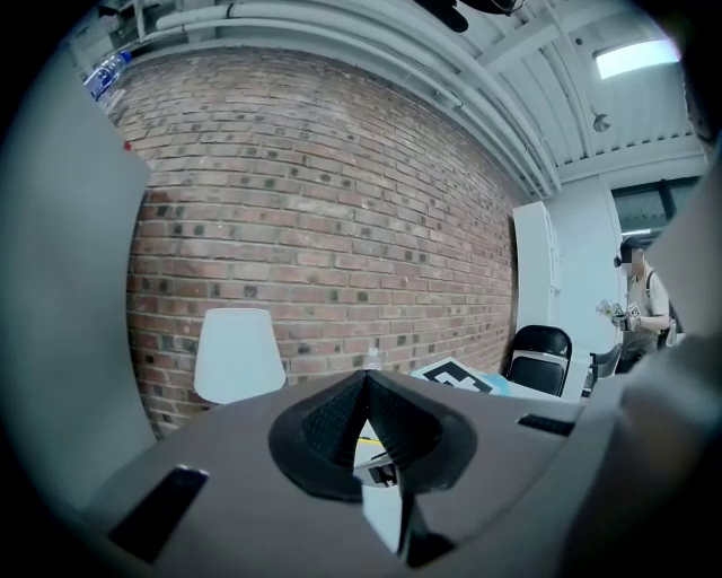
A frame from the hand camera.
(1) How much distance separates the camera from the spot at pixel [353, 392]? Round it. Say it as you would aloud.
Solution: Nine centimetres
(2) In this image, is the spot at pixel [508, 182] over 300 centimetres away from the camera? True or false?
Solution: False
(3) What distance is the spot at pixel [450, 331] from the camera at? Round it. Say it as you would aloud.
Solution: Seventy-nine centimetres
(4) Of the spot at pixel [271, 260] and the spot at pixel [493, 180], which sits deeper in the scene?
Solution: The spot at pixel [493, 180]
(5) Estimate depth: the spot at pixel [217, 265]. Round it. Say it as you would aloud.
Solution: Forty-one centimetres
(6) So how far away from us is the spot at pixel [450, 152] in this picture? Round it. Say it as you would aloud.
Solution: Eighty-five centimetres
(7) What's the distance between the spot at pixel [493, 180] and the spot at pixel [353, 392]? Round it. Say it as you would aloud.
Solution: One hundred seventy-six centimetres
